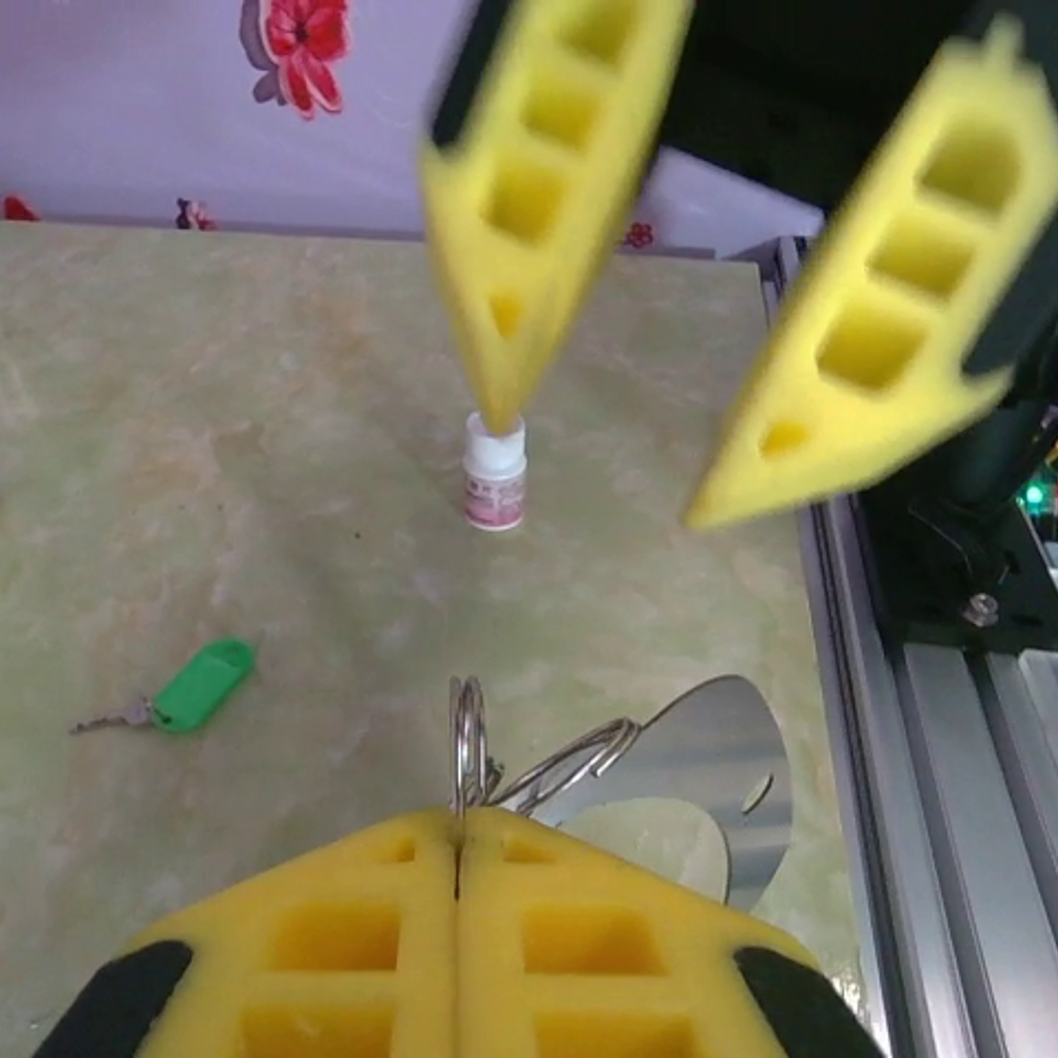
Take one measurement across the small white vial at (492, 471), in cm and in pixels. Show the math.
Real size ≈ 2.6 cm
Opposite edges: (466, 471), (525, 471)
Apparent size = 525 - 466 = 59 px
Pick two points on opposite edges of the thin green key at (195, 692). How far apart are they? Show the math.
Real size ≈ 4.5 cm
Opposite edges: (161, 727), (244, 644)
Apparent size = sqrt((244 - 161)^2 + (727 - 644)^2) = 117 px
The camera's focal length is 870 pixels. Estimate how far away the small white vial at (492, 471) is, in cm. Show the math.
Distance = focal length * real size / apparent size = 870 * 2.6 / 59 = 38.3 cm
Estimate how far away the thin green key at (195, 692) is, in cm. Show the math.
Distance = focal length * real size / apparent size = 870 * 4.5 / 117 = 33.5 cm
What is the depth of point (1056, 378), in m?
0.315
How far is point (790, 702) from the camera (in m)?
0.319
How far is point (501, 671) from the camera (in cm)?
33.4
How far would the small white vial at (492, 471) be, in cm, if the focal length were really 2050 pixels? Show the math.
Distance = focal length * real size / apparent size = 2050 * 2.6 / 59 = 90.3 cm
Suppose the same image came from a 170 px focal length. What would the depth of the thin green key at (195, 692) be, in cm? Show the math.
Distance = focal length * real size / apparent size = 170 * 4.5 / 117 = 6.5 cm
